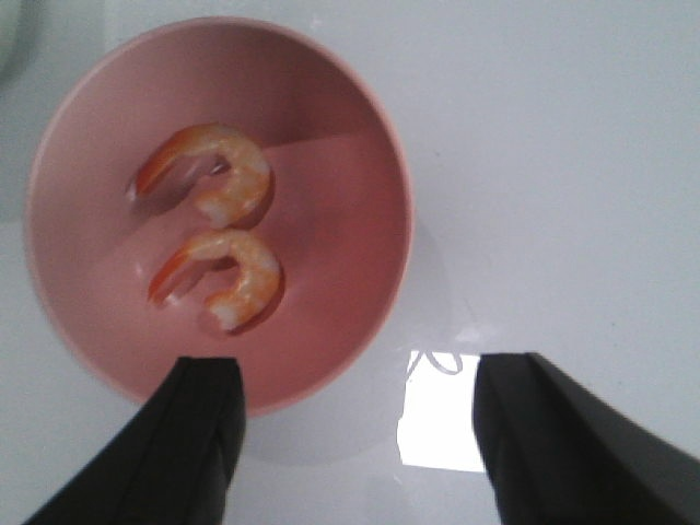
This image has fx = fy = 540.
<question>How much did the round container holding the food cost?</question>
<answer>I can't tell its price from the photo.</answer>
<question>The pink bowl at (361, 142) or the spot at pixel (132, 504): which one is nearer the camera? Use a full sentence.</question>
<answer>When the pink bowl at (361, 142) and the spot at pixel (132, 504) are compared by distance to the camera, the closer is the spot at pixel (132, 504).</answer>
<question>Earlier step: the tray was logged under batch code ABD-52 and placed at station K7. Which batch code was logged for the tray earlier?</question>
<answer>The batch code logged for the tray was ABD-52.</answer>
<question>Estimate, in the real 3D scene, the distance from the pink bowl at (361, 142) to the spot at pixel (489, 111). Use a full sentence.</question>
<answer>Going straight from the pink bowl at (361, 142) to the spot at pixel (489, 111) covers 7.4 centimeters.</answer>
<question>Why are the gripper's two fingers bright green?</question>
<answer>The gripper's fingers are actually black, not bright green.</answer>
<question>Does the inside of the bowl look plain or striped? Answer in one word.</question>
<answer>Plain</answer>
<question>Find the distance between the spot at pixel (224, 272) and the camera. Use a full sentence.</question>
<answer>From where the picture was taken, the spot at pixel (224, 272) is about 24.0 centimeters away.</answer>
